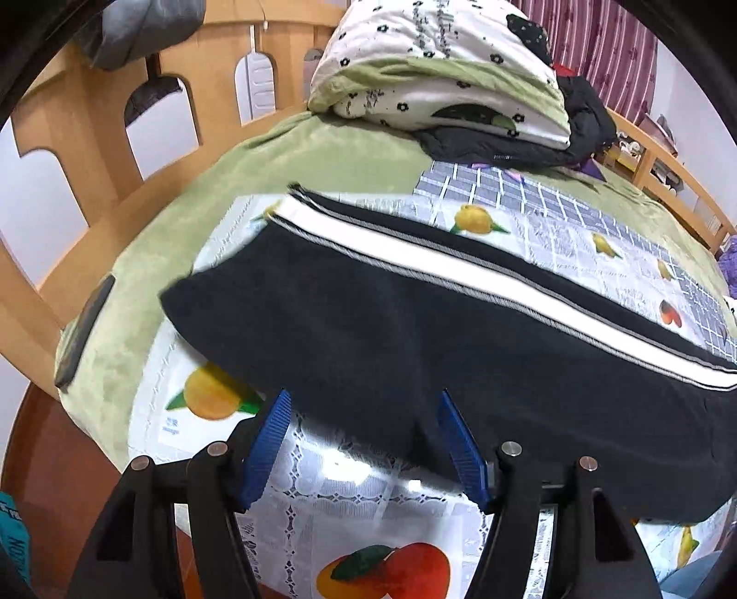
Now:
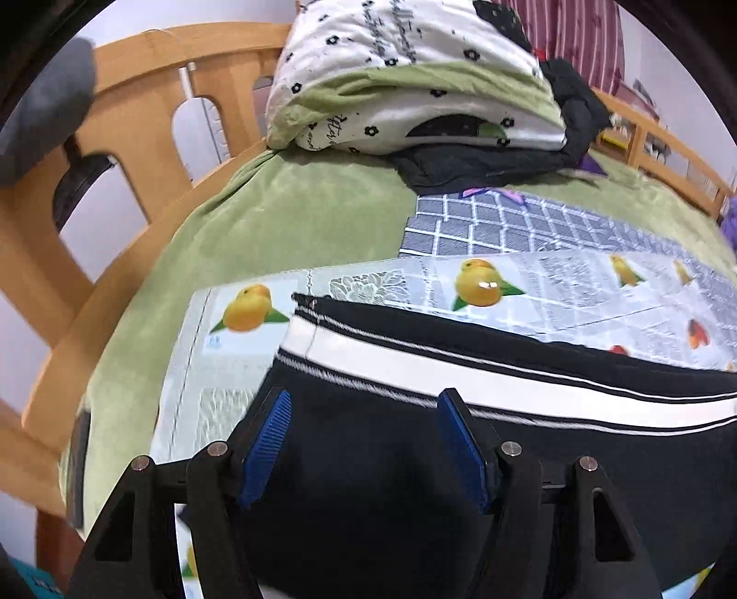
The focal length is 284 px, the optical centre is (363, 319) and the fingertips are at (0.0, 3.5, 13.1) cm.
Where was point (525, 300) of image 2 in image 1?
[511, 237]
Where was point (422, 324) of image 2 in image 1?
[420, 227]
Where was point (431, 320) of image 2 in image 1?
[429, 227]
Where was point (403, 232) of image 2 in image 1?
[418, 180]
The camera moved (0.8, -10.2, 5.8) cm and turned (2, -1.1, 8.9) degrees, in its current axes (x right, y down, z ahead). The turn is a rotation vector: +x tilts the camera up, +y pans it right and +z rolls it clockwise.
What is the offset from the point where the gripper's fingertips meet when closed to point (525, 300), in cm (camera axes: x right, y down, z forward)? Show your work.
Match in image 1: (511, 237)
Lens distortion: too large to triangulate
Depth by eye ≈ 25.9 cm
Right of the camera ≈ 16.7 cm
Down from the camera ≈ -2.0 cm
From the fingertips = (right, down, depth) - fingertips = (16.7, -2.0, 25.9) - (0.0, 3.5, 13.1) = (16.7, -5.5, 12.8) cm
Between the fingers? no
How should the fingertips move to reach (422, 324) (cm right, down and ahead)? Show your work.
Match in image 1: (420, 227)
Lens distortion: too large to triangulate
Depth by eye ≈ 23.3 cm
Right of the camera = (x - centre x) × depth / focal length = (422 - 363) × 23.3 / 284 = 4.8 cm
Down from the camera = (y - centre y) × depth / focal length = (324 - 319) × 23.3 / 284 = 0.4 cm
From the fingertips = (right, down, depth) - fingertips = (4.8, 0.4, 23.3) - (0.0, 3.5, 13.1) = (4.8, -3.1, 10.2) cm
Between the fingers? no
